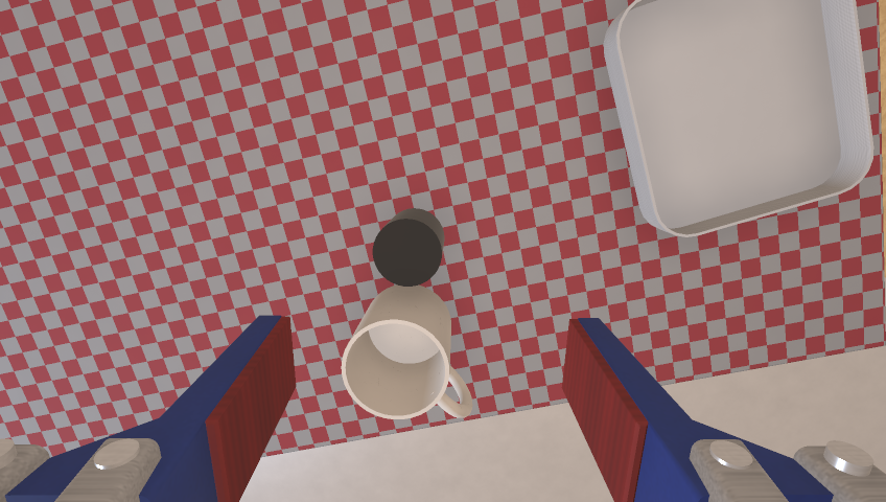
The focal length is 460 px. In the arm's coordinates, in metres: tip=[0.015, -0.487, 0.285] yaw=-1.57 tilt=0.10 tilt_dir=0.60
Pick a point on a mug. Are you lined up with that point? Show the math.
Mug: at (403, 357)
Going straight down, the gripper lands at: (451, 204)
Gap right in the image ≈ -0.038 m
Gap up in the image ≈ -0.136 m
Image right, in the arm's axes = (cos(yaw), sin(yaw)) = (cos(-1.57), sin(-1.57)) = (0.001, -1.000)
Image up, in the arm's axes = (-sin(yaw), cos(yaw)) = (1.000, 0.001)
Move = gap right × image right + gap up × image up = -0.038 × (0.001, -1.000) + (-0.136) × (1.000, 0.001) = (-0.136, 0.038) m
Target = tip + move = (0.015, -0.487) + (-0.136, 0.038) = (-0.121, -0.449) m
Length of the move = √((-0.136)² + 0.038²) = 0.141 m
Lined up (within 0.02 m)? 0.141 ≥ 0.02, so no
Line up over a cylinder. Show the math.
Cylinder: at (410, 248)
Going straight down, the gripper lands at: (451, 204)
Gap right in the image ≈ -0.027 m
Gap up in the image ≈ -0.025 m
Image right, in the arm's axes = (cos(yaw), sin(yaw)) = (cos(-1.57), sin(-1.57)) = (0.001, -1.000)
Image up, in the arm's axes = (-sin(yaw), cos(yaw)) = (1.000, 0.001)
Move = gap right × image right + gap up × image up = -0.027 × (0.001, -1.000) + (-0.025) × (1.000, 0.001) = (-0.025, 0.027) m
Target = tip + move = (0.015, -0.487) + (-0.025, 0.027) = (-0.010, -0.460) m
Length of the move = √((-0.025)² + 0.027²) = 0.037 m
Already lined up (within 0.02 m)? 0.037 ≥ 0.02, so no
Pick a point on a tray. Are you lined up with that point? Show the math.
Tray: at (739, 107)
Going straight down, the gripper lands at: (451, 204)
Gap right in the image ≈ 0.221 m
Gap up in the image ≈ 0.081 m
Image right, in the arm's axes = (cos(yaw), sin(yaw)) = (cos(-1.57), sin(-1.57)) = (0.001, -1.000)
Image up, in the arm's axes = (-sin(yaw), cos(yaw)) = (1.000, 0.001)
Move = gap right × image right + gap up × image up = 0.221 × (0.001, -1.000) + 0.081 × (1.000, 0.001) = (0.081, -0.221) m
Target = tip + move = (0.015, -0.487) + (0.081, -0.221) = (0.096, -0.708) m
Length of the move = √(0.081² + (-0.221)²) = 0.235 m
Lined up (within 0.02 m)? 0.235 ≥ 0.02, so no
